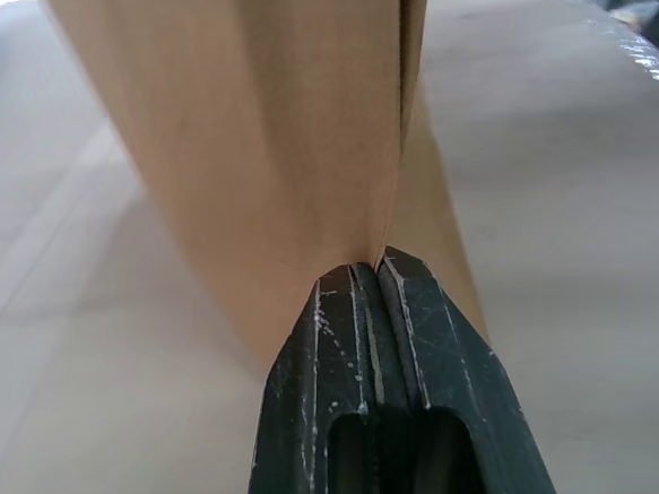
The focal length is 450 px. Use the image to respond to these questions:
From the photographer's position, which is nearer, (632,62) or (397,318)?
(397,318)

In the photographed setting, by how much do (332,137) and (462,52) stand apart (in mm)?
300

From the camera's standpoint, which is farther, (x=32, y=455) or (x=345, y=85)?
(x=32, y=455)

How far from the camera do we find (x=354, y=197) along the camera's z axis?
0.09 meters

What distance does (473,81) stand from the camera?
29.8 centimetres

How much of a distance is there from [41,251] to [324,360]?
0.22 meters

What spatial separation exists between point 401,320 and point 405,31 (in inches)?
1.74

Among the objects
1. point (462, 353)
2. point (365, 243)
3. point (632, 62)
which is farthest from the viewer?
point (632, 62)

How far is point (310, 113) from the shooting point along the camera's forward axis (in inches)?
3.21

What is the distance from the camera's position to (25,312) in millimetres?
194

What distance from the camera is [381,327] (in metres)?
0.07

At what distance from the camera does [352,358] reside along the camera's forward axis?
2.41 inches

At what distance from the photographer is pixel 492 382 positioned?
0.06 m

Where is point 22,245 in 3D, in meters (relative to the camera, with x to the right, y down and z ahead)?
(-0.160, -0.001, 0.229)

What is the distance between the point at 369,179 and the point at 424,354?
35 millimetres

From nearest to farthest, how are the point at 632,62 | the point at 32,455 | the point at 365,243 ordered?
the point at 365,243, the point at 32,455, the point at 632,62

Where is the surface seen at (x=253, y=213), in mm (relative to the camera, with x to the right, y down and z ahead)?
(-18, -8, 108)

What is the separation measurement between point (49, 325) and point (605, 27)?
0.41 m

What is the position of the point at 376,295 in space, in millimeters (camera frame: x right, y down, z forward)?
(8, 8, 75)

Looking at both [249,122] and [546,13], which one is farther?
[546,13]

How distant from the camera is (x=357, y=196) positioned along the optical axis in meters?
0.09

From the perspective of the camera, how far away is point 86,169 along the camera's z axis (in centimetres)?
27.8

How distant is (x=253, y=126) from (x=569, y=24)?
1.191 feet
